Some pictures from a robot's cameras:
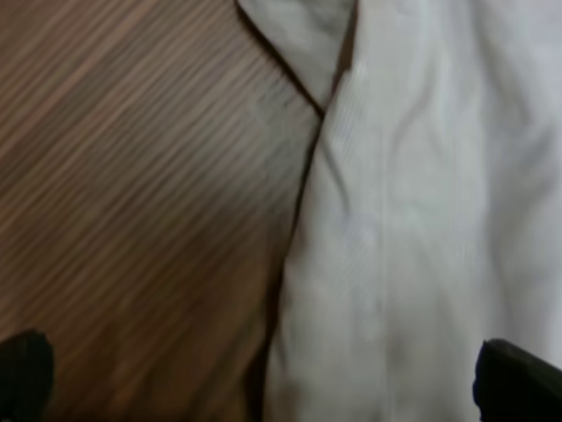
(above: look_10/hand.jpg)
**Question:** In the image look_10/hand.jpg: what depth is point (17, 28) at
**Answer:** 16.2 cm

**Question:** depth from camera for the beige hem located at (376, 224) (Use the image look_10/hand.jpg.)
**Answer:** 16.9 cm

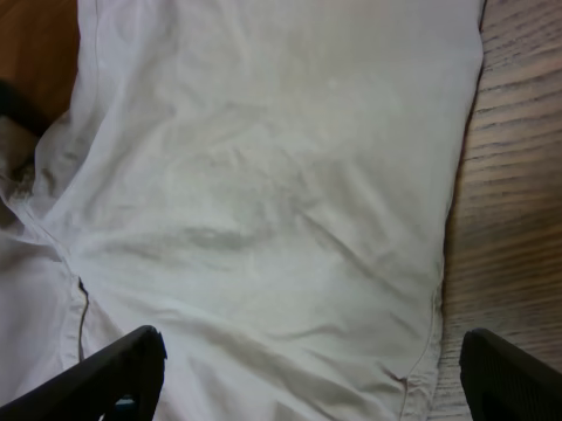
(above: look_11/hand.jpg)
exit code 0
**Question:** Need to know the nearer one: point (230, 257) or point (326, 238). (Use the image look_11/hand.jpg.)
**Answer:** point (326, 238)

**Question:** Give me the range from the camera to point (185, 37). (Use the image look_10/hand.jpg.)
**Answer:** 16.6 cm

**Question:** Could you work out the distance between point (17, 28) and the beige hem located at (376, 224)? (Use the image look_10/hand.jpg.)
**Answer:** 15.4 cm

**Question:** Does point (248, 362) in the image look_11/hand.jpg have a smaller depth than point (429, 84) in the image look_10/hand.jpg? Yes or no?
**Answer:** no

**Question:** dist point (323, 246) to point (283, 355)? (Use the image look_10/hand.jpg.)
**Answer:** 4.3 cm

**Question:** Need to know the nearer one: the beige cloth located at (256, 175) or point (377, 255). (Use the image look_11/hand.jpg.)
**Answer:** point (377, 255)

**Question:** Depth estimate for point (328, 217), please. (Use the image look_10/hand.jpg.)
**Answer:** 16.8 cm

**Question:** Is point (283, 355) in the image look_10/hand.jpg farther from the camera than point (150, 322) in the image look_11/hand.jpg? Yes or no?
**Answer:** no

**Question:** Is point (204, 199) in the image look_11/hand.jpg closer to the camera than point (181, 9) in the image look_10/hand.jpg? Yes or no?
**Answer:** no

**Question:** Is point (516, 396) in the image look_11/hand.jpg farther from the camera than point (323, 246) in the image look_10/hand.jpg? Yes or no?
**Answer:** no

